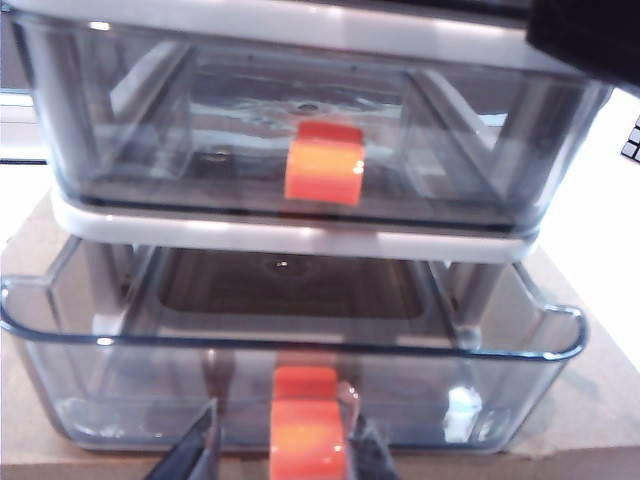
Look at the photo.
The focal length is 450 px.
Input: Length of the straight line joining the surface at (269, 173) and the surface at (16, 420) in cm? A rough figure will do.
Output: 10
Input: Length of the straight line joining the surface at (263, 220) and the drawer at (240, 185) in cm? A rough figure will do.
Output: 1
Input: Length of the straight line joining the surface at (232, 237) and the surface at (42, 419) in cm? A rough figure will do.
Output: 8
Input: Length of the straight line joining the surface at (131, 235) and the surface at (3, 422) in cm? A rough figure will do.
Output: 7
Input: Which one is deeper in the image, the surface at (131, 235) or the surface at (42, 419)?
Output: surface at (42, 419)
Input: What's the camera depth reading for the drawer at (240, 185) in cm? A rough figure will do.
Output: 10
